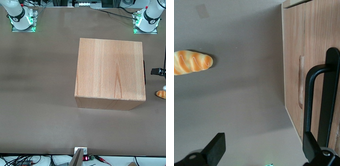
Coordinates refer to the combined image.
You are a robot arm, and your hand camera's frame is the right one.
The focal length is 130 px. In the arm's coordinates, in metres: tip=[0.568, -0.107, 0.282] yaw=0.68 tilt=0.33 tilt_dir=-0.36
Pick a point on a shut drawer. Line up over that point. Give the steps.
Shut drawer: pixel (328, 41)
Spot straight below the gripper: (253, 63)
Offset right in the picture ≈ 0.090 m
Offset up in the picture ≈ 0.093 m
Picture right, in the arm's axes = (cos(yaw), sin(yaw)) = (cos(0.68), sin(0.68)) = (0.778, 0.629)
Picture up, in the arm's axes = (-sin(yaw), cos(yaw)) = (-0.629, 0.778)
Move = offset right · picture right + offset up · picture up = 0.090 · (0.778, 0.629) + 0.093 · (-0.629, 0.778) = (0.012, 0.129) m
Goal = tip + move = (0.568, -0.107) + (0.012, 0.129) = (0.580, 0.022) m
Length of the move = √(0.012² + 0.129²) = 0.130 m
Lined up before the move (within 0.02 m)? 0.130 ≥ 0.02, so no
